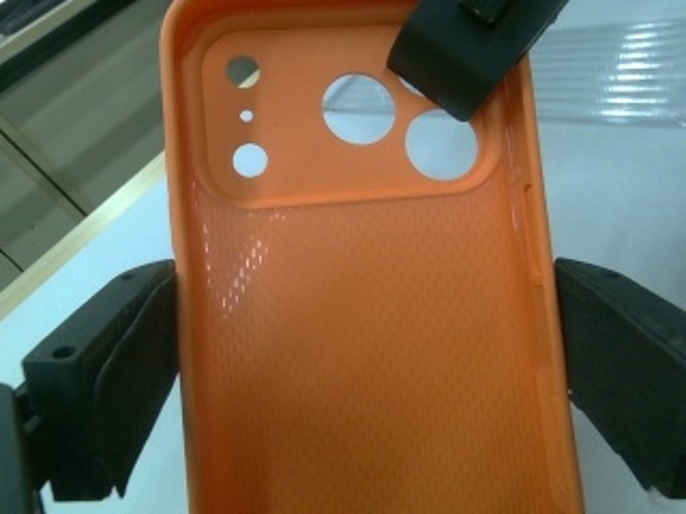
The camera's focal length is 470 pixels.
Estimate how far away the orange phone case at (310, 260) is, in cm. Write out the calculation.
Actual size ≈ 6.9 cm
Edge pixels: (178, 269), (548, 244)
Size in the image = √((548 - 178)² + (269 - 244)²) = 371 px
Depth = focal length × actual size / size in the image = 470 × 6.9 / 371 = 8.7 cm
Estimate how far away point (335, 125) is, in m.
0.343
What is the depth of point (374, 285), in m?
0.091
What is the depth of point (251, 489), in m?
0.085
